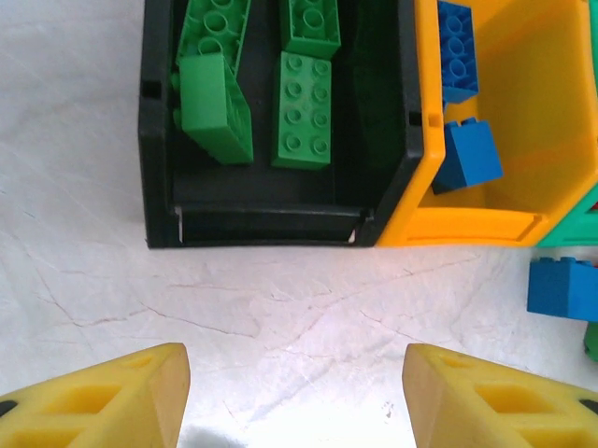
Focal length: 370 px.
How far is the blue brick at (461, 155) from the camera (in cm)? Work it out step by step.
Real span ≈ 4.2 cm
Opposite edges: (454, 122), (469, 186)
Apparent span = √((469 − 454)² + (186 − 122)²) = 66 px
Depth = focal length × real span ÷ apparent span = 370 × 4.2 ÷ 66 = 23.5 cm
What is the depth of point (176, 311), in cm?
20.0
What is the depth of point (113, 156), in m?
0.198
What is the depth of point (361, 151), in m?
0.203
